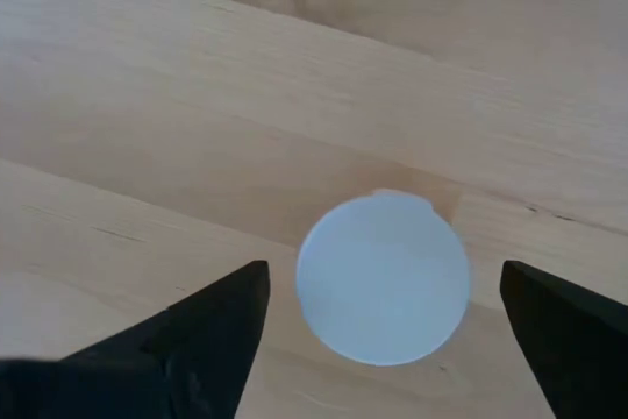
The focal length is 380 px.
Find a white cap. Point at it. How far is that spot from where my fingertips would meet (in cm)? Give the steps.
Where the fingertips would meet: at (391, 271), depth ≈ 10.9 cm
White cap: at (382, 277), depth ≈ 9.6 cm
Ahead = object depth - fingertip depth = 9.6 - 10.9 = -1.3 cm
Right of the fingertips ≈ -0.4 cm
Down from the fingertips ≈ -0.1 cm
Straight-line distance = sqrt(ahead^2 + right^2 + down^2) = sqrt((-1.3)^2 + (-0.4)^2 + (-0.1)^2) = 1.4 cm
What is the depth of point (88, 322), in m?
0.178
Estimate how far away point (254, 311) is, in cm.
9.0
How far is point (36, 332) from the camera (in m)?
0.180
